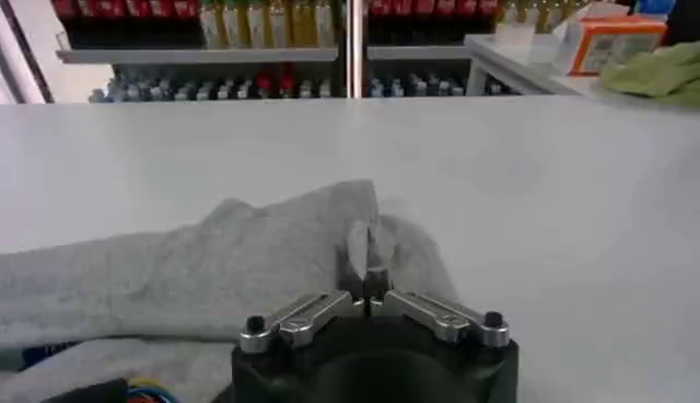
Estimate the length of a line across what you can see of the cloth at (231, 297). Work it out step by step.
True size ≈ 25.2 cm
Edge pixels: (33, 345), (436, 248)
Size in pixels = √((436 − 33)² + (345 − 248)²) = 415 px
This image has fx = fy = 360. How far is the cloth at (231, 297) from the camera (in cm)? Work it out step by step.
Distance from the camera = focal length × true size ÷ size in pixels = 360 × 25.2 ÷ 415 = 21.9 cm
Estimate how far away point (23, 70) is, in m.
1.74
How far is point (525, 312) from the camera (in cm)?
21.9
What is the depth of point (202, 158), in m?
0.38
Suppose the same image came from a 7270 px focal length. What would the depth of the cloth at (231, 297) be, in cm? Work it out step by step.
Distance from the camera = focal length × true size ÷ size in pixels = 7270 × 25.2 ÷ 415 = 441.5 cm
